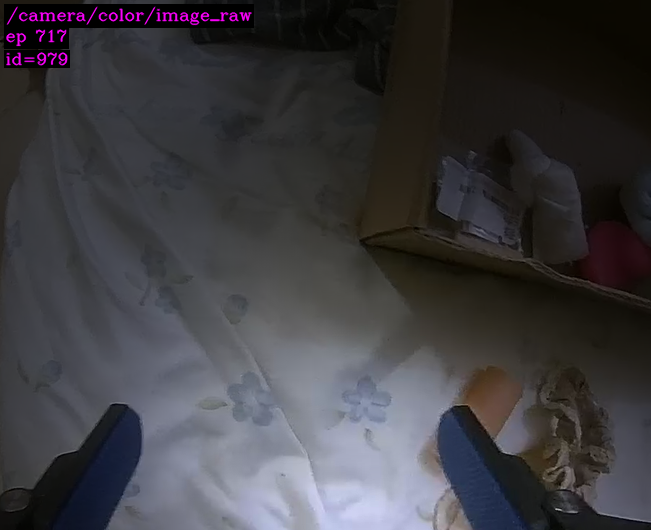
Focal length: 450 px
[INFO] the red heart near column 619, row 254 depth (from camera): 0.212 metres
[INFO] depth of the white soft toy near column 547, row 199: 0.205 metres
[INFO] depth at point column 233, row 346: 0.193 metres
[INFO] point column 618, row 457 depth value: 0.203 metres
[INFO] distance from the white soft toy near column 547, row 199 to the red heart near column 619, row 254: 0.060 metres
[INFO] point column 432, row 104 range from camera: 0.129 metres
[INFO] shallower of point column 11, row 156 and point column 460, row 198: point column 460, row 198
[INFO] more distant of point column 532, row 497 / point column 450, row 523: point column 450, row 523
